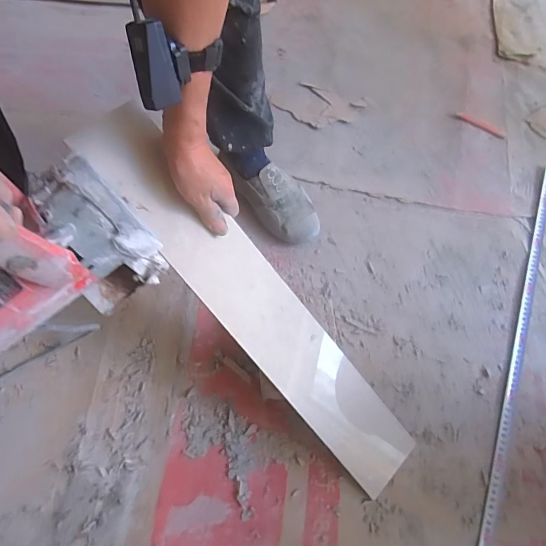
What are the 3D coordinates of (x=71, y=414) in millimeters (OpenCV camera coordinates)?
(-289, 203, 568)

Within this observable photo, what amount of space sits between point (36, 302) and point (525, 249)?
75.5 cm

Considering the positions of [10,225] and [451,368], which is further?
[451,368]

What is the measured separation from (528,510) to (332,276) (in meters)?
0.425

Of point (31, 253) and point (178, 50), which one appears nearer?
point (31, 253)

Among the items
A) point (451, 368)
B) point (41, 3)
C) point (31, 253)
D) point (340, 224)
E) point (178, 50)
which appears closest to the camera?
point (31, 253)

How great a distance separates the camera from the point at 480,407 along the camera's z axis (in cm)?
59.5

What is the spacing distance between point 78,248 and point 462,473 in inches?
22.48

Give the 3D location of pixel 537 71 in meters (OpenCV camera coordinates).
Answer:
(0.587, -0.447, 0.879)

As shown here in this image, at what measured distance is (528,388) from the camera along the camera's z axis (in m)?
0.609

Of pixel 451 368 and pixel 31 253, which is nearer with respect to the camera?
pixel 31 253

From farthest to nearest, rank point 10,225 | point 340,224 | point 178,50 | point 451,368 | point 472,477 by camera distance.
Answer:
point 340,224, point 451,368, point 472,477, point 178,50, point 10,225

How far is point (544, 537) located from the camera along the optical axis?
52.6 cm

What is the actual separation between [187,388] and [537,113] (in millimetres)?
892

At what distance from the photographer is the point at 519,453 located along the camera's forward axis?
573mm

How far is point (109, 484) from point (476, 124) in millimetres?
910

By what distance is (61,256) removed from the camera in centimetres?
35.6

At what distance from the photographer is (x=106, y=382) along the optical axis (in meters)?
0.587

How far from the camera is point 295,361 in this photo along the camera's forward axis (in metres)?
0.514

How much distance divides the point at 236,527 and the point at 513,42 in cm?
109.3

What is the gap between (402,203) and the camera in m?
0.738

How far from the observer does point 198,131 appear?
0.432 m

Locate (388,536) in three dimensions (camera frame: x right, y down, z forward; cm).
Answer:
(15.2, 34.5, 51.9)
